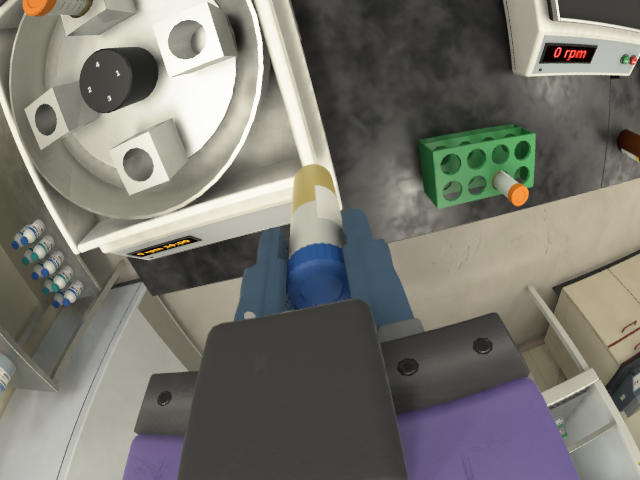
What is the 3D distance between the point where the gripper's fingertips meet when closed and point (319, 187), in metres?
0.039

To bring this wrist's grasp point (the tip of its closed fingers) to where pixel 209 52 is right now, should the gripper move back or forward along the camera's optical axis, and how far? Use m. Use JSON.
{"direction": "forward", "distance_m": 0.052}

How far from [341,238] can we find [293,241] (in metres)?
0.022

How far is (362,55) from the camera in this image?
386 mm

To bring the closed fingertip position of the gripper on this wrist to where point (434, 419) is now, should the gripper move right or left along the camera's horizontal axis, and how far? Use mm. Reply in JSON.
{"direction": "right", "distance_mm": 23}

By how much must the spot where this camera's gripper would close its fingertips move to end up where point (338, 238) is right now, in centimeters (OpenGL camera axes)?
(0.9, 0.2, 1.6)

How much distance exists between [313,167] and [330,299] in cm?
10.8

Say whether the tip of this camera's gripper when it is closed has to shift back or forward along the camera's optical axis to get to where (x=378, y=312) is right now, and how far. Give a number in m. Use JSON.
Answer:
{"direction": "back", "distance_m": 0.067}

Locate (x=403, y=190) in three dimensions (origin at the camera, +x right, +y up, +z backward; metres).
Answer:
(0.135, 0.080, -0.500)

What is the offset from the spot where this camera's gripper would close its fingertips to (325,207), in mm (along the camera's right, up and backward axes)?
(4, 18, -4)

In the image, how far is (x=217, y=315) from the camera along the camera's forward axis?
1.814 meters

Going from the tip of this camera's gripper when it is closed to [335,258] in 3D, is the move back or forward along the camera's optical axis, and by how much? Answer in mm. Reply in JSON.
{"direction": "back", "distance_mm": 34}

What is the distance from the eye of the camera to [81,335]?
1111 mm

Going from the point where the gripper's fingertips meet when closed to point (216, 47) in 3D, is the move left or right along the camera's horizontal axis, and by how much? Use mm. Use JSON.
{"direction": "left", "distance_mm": 79}

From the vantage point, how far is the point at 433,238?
1.597m

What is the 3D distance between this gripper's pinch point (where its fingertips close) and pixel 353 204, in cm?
36.1

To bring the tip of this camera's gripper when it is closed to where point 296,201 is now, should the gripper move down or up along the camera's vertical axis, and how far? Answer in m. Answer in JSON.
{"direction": "up", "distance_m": 0.023}

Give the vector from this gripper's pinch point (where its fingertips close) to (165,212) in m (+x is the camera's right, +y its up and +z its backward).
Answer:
(-0.151, 0.028, -0.132)

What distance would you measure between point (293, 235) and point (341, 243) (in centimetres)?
2.5

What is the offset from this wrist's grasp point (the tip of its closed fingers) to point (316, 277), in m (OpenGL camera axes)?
(0.000, -0.014, 0.032)
